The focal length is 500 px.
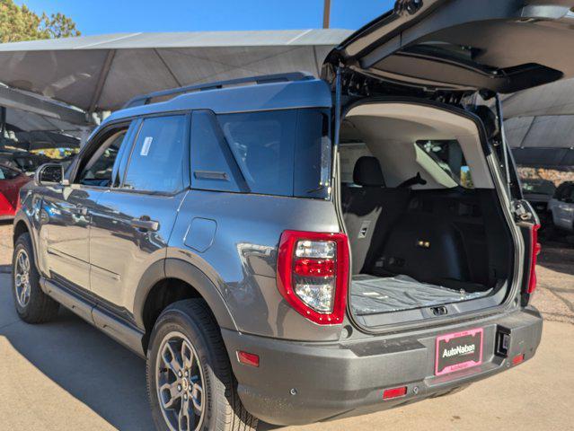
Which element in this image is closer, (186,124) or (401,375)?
(401,375)

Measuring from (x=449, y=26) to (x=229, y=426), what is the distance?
2.05 metres

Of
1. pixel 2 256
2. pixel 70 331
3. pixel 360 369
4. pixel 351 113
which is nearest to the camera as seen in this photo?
pixel 360 369

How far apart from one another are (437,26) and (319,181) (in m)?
0.82

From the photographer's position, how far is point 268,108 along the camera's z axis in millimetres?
2543

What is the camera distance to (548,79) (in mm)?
2760

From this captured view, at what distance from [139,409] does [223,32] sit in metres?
10.6

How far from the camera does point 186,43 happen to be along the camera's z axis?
37.6ft

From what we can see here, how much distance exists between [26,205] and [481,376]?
13.7ft

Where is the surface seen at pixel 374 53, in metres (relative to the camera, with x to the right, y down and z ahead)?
(0.43, -0.79, 2.46)

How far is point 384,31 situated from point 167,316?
1808 mm

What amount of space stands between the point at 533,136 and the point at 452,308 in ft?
74.6

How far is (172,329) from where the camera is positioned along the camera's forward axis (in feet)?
8.87

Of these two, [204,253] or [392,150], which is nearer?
[204,253]

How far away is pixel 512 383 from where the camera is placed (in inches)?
155

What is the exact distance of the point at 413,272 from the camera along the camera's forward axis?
3762 mm

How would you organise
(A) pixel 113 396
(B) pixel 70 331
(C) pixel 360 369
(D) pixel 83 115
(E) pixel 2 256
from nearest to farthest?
(C) pixel 360 369
(A) pixel 113 396
(B) pixel 70 331
(E) pixel 2 256
(D) pixel 83 115

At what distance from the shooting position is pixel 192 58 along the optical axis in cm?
1215

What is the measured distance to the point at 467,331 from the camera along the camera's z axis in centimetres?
260

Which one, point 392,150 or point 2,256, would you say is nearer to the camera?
point 392,150

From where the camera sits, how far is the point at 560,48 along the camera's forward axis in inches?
90.0

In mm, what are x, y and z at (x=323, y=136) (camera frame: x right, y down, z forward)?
(172, -370, 2346)

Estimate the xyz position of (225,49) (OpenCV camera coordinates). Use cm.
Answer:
(-139, -378, 1148)
